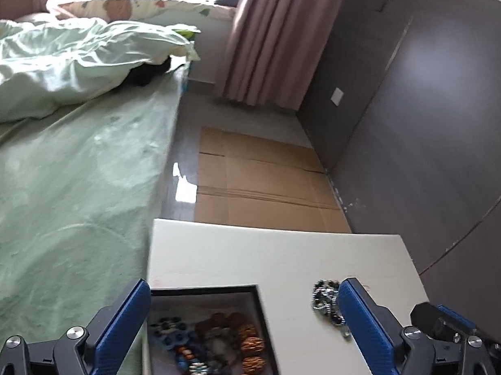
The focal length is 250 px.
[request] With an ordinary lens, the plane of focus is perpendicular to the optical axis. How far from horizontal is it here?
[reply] Around 50 deg.
